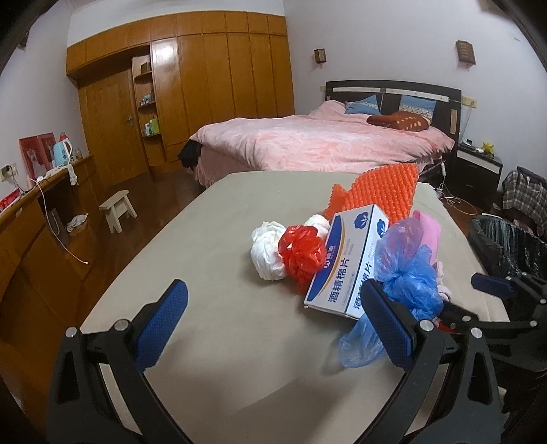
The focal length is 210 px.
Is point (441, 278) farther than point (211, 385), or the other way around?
point (441, 278)

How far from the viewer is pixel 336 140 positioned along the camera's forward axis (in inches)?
31.93

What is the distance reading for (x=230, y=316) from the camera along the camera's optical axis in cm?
20.5

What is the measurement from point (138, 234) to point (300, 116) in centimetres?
202.4

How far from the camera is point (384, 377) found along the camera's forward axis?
0.414 feet

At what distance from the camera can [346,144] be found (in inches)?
31.31

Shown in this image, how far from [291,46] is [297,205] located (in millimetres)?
3933

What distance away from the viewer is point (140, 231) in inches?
55.87

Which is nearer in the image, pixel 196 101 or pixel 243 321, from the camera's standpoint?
pixel 243 321

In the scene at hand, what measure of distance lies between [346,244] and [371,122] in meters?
1.823

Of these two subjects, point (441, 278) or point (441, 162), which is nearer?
point (441, 278)

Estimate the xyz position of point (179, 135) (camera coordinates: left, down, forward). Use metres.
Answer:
(1.381, -1.291, 2.631)

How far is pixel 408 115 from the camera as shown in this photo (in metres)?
1.443

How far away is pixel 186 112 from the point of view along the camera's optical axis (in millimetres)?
2532

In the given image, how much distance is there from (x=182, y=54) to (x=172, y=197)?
2175mm

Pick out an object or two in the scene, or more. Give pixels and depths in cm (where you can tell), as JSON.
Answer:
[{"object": "pink bed", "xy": [318, 143], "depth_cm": 77.1}, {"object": "knotted blue bag", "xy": [407, 273], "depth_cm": 14.3}, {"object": "nightstand", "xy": [479, 170]}, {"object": "white bag", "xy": [265, 250], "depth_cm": 21.4}, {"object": "wooden wardrobe", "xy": [205, 92], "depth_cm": 253.1}, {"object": "orange bubble sheet", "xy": [379, 191], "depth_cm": 23.4}]

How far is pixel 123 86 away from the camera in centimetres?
214.2

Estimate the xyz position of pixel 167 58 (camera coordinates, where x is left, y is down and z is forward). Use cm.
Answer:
(150.4, -231.5, 195.3)
